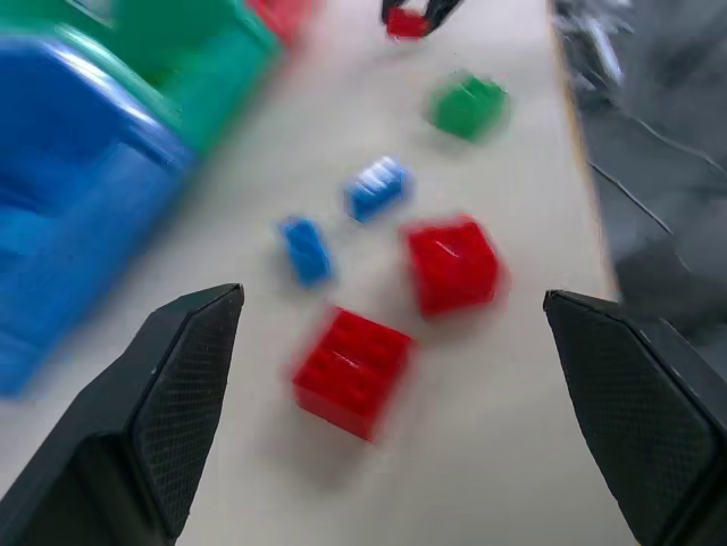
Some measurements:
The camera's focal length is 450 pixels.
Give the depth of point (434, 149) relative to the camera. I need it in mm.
Approximately 250 mm

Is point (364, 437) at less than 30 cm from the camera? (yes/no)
Yes

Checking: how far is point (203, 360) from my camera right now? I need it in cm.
Approximately 7.8 cm

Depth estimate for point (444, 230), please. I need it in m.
Approximately 0.185 m

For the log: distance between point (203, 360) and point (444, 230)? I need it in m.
Approximately 0.128 m

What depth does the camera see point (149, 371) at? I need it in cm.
Approximately 6.4 cm

